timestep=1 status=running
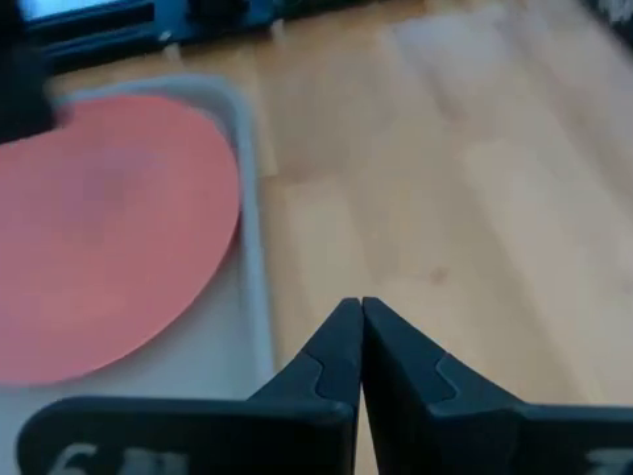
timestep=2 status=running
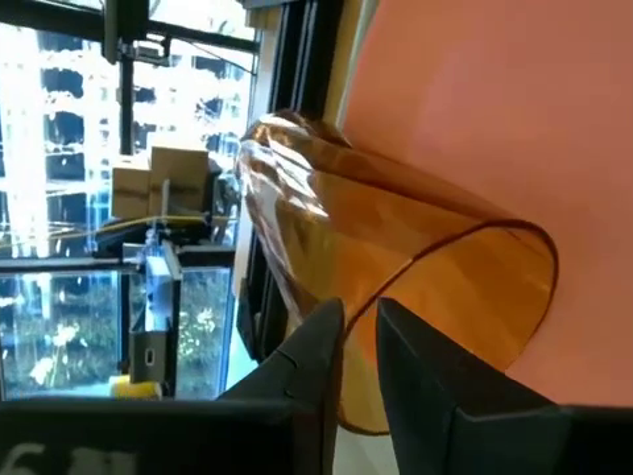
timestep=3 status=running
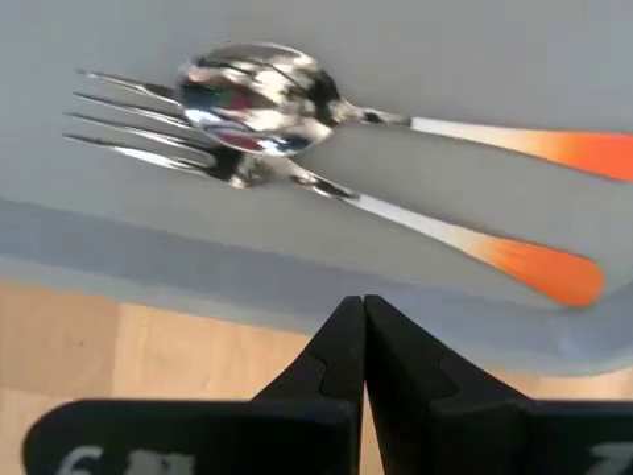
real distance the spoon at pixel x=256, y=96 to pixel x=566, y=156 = 11.8 centimetres
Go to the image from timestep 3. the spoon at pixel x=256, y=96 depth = 14.2 centimetres
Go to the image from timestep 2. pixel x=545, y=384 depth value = 15.3 centimetres
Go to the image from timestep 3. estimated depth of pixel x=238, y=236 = 16.3 centimetres
